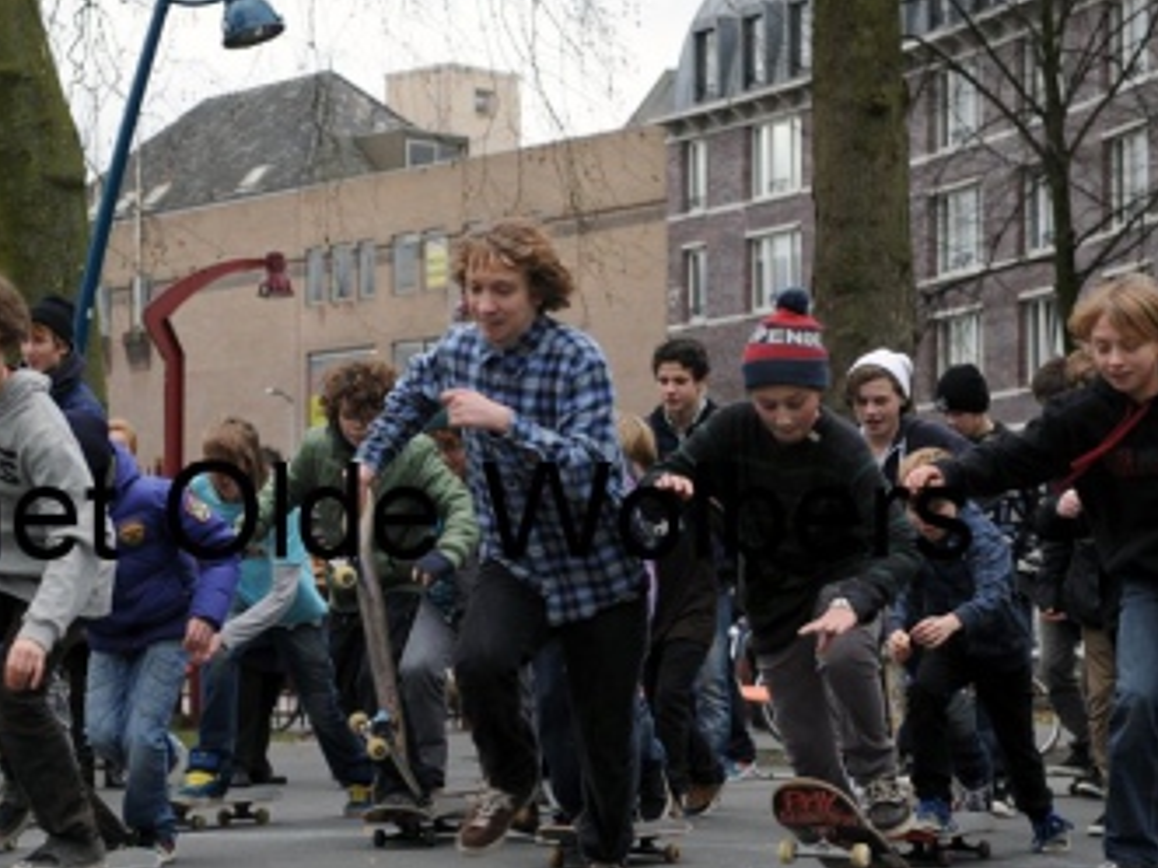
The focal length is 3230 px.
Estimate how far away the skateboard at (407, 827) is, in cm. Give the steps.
Edge pixels: (363, 820), (462, 820)
Actual size ~ 39.1 cm
Size in pixels = 462 - 363 = 99 px
Distance from the camera = focal length * actual size / size in pixels = 3230 * 39.1 / 99 = 1275.7 cm
